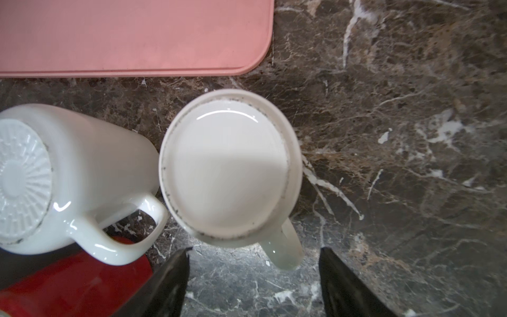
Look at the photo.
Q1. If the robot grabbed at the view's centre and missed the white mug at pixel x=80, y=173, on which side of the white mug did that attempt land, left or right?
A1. Right

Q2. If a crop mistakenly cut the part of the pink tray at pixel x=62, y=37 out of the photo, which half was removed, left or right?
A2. Left

